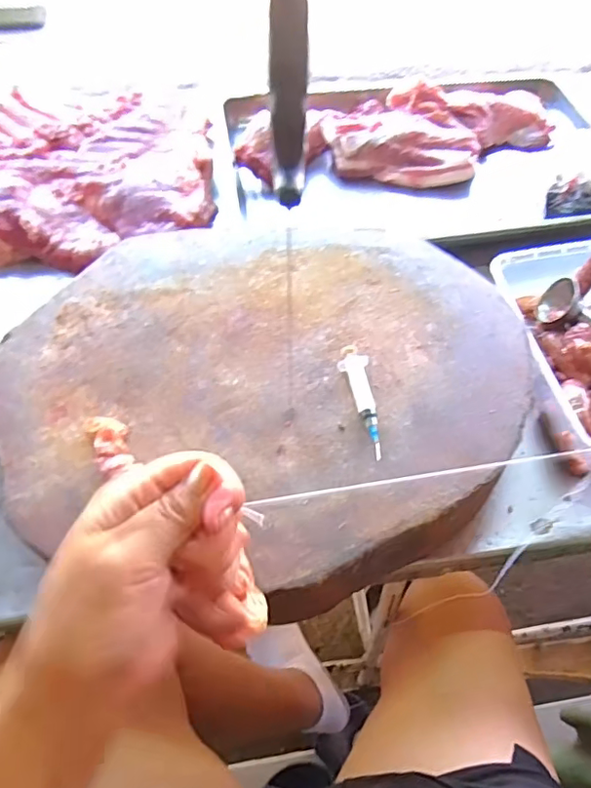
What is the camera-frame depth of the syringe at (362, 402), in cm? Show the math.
Edge pixels: (358, 351), (375, 460)
Real size parallel to the image plane: about 9.2 cm
Apparent size = sqrt((375 - 358)^2 + (460 - 351)^2) = 110 px
Focal length: about 550 px
Distance from the camera = focal length * real size / apparent size = 550 * 9.2 / 110 = 46.0 cm
